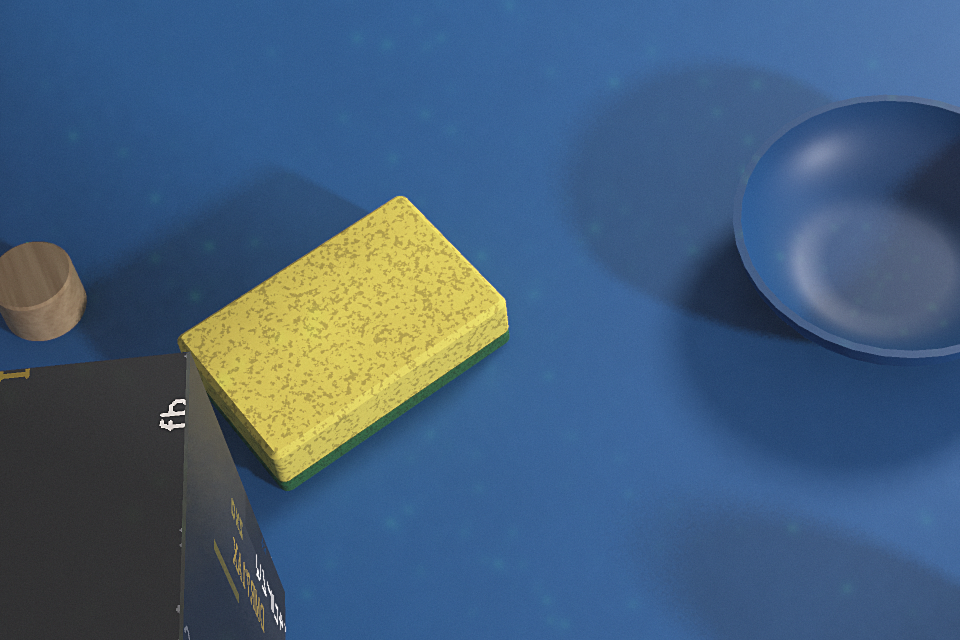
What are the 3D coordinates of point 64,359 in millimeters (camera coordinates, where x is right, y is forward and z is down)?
(-157, 669, 15)

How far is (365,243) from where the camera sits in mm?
656

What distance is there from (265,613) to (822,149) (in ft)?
0.913

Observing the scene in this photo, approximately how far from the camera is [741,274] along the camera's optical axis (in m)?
0.666

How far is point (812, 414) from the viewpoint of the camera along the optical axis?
63.1 centimetres

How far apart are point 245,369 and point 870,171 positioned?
0.249 meters

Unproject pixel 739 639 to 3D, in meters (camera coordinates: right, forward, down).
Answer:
(0.086, 0.585, 0.106)

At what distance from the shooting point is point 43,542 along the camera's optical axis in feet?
1.476

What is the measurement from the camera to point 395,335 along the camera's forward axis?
632mm

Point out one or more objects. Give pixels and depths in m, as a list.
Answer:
- cylinder (40,291): 0.659 m

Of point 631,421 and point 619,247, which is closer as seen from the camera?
point 631,421

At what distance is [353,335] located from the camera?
2.078 feet

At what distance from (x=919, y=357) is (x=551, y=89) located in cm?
20.1

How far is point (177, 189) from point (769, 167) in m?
0.235

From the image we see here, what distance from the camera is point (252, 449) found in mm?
634

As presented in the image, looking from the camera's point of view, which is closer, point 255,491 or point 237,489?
point 237,489

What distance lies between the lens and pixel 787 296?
0.647m
